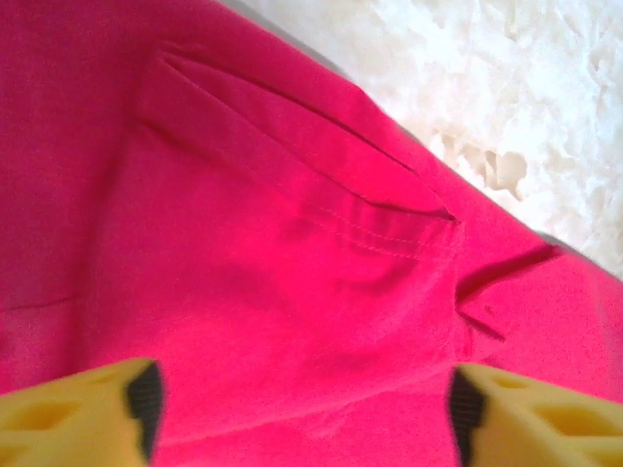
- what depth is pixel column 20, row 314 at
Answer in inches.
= 5.0
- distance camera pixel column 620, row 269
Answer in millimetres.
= 322
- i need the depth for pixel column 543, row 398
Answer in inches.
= 2.9
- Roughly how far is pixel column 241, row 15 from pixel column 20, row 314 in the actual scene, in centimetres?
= 13.5
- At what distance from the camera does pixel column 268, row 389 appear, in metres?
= 0.154
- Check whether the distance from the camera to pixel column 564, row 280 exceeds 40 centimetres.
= No
